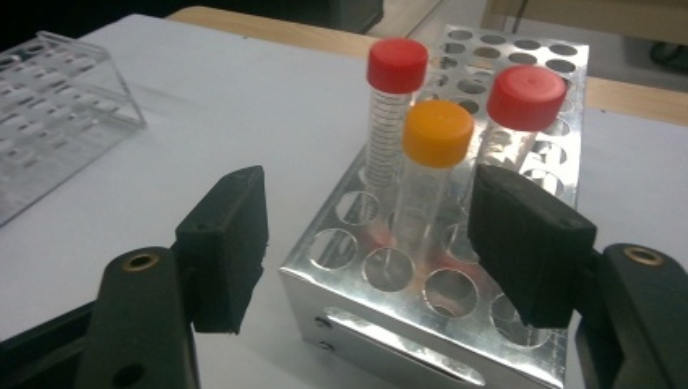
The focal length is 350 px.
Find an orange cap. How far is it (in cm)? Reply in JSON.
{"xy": [438, 128], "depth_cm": 10.1}
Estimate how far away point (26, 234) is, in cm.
24.1
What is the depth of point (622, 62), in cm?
167.4
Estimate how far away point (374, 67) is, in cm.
12.2
